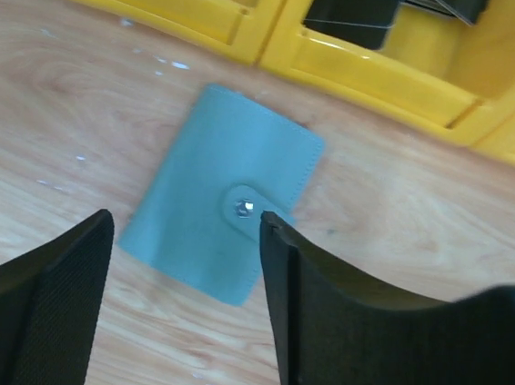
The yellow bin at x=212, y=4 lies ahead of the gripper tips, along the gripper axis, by 9.8 cm.
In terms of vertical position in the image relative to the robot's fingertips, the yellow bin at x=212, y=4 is further up.
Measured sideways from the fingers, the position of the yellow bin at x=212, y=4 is 1.1 cm to the right.
